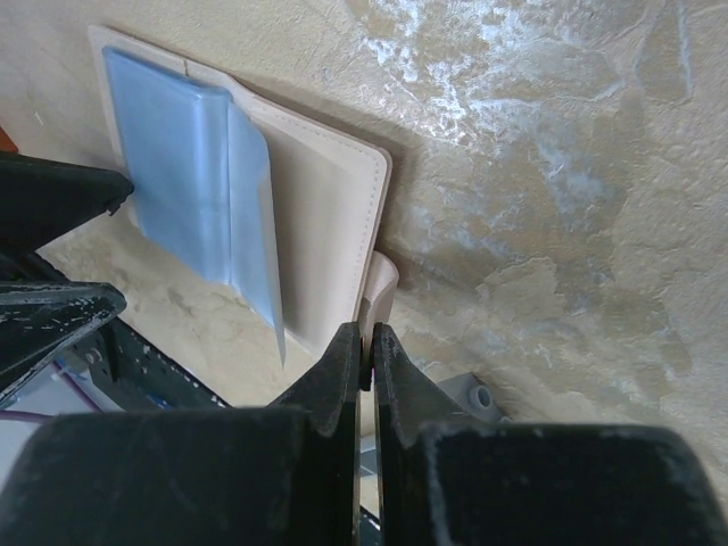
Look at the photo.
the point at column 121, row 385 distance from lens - 39.7 centimeters.
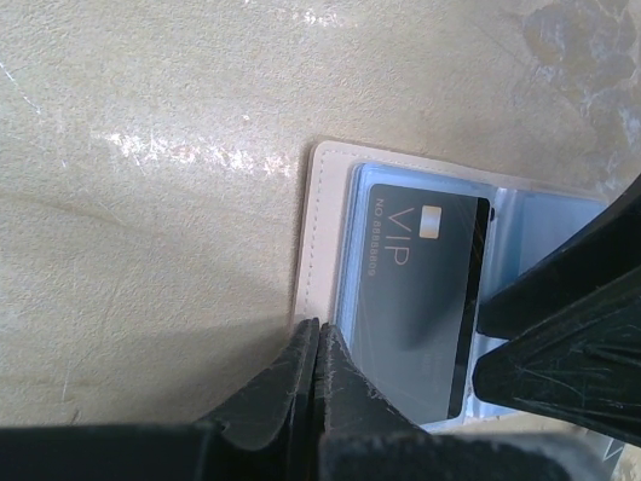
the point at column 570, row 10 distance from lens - 19.7 centimeters.
